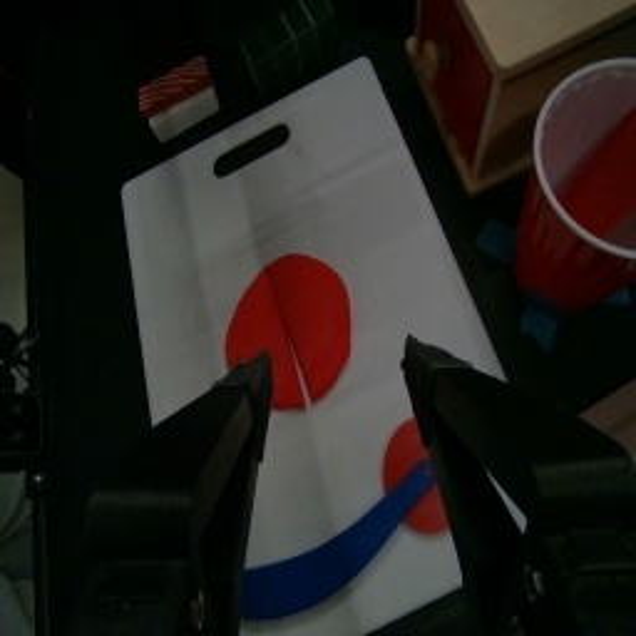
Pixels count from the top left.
<question>What's the physical length of the small red-and-white sushi roll in m? Round it.</question>
<answer>0.08</answer>
<question>Work out how far the smaller red disc is from the camera's viewpoint. Give it in m. Round it.</question>
<answer>0.30</answer>
<question>Which object, the small red-and-white sushi roll or the curved blue strip, has more distance to the camera?</question>
<answer>small red-and-white sushi roll</answer>
